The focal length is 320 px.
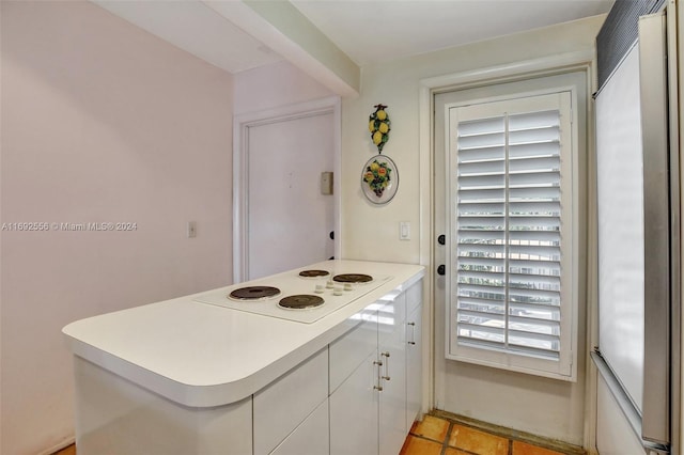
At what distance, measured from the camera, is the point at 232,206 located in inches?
103

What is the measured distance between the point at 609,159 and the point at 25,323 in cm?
269

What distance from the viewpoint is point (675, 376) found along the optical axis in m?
0.86

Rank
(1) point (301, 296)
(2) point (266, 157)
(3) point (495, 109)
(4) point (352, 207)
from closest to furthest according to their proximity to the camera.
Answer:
(1) point (301, 296) < (3) point (495, 109) < (4) point (352, 207) < (2) point (266, 157)

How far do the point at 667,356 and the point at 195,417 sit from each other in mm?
1177

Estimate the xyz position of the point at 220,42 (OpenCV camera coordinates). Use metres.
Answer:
(-0.79, -1.21, 2.11)

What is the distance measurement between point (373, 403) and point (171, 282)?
1.62 meters

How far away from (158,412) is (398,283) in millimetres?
1011

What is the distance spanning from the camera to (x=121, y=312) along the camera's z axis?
103 cm

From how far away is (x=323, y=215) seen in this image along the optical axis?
2.35 meters

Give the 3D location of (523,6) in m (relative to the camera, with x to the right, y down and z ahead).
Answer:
(0.86, -1.04, 1.53)

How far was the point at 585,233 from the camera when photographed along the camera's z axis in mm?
1657

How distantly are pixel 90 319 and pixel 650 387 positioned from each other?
1601 mm

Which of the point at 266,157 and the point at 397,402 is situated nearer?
the point at 397,402

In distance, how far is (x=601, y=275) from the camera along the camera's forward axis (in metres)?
1.43

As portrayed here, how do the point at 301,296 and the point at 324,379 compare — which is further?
the point at 301,296

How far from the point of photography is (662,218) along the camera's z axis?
2.87 feet

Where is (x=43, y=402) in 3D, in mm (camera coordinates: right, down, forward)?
(-1473, 862, 1600)

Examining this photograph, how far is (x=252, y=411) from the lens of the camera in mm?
649

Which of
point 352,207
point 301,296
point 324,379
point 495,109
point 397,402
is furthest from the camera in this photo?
point 352,207

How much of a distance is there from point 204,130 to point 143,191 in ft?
2.17

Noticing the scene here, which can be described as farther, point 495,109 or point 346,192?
point 346,192

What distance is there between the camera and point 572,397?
1.71 metres
